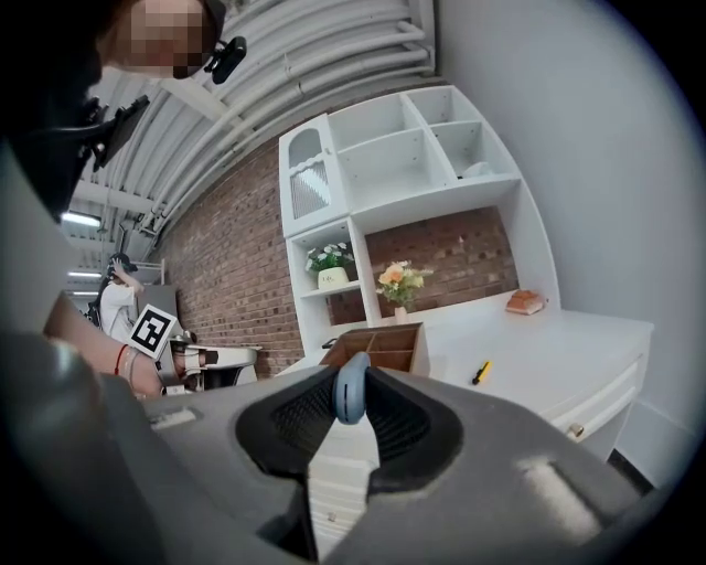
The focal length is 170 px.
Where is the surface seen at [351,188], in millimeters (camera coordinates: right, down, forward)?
(-12, -450, 727)

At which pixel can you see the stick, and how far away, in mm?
(350, 385), 92 mm

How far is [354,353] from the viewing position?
1.254ft

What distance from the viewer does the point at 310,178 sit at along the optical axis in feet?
2.119

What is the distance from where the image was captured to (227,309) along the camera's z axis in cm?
120.1

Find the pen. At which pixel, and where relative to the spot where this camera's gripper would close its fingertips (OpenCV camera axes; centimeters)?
(481,372), offset (25.5, 12.1, 14.6)

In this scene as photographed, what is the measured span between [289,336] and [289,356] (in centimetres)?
14.8

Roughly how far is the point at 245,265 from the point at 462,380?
55.65 inches

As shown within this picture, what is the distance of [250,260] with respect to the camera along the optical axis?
3.718 ft

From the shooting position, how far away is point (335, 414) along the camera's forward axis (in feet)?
0.288

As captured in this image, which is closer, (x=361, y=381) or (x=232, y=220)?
(x=361, y=381)

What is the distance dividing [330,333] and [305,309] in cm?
23.2

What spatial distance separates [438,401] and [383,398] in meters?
0.034

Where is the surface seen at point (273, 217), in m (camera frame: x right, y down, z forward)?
(-0.585, -0.470, 1.091)

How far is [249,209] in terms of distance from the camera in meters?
1.173

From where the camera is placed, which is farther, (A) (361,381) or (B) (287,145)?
(B) (287,145)

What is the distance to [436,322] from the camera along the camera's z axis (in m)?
0.698

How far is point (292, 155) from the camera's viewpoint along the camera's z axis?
0.685 m

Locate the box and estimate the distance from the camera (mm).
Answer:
[380, 344], 350 mm

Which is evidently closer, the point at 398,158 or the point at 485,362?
the point at 485,362
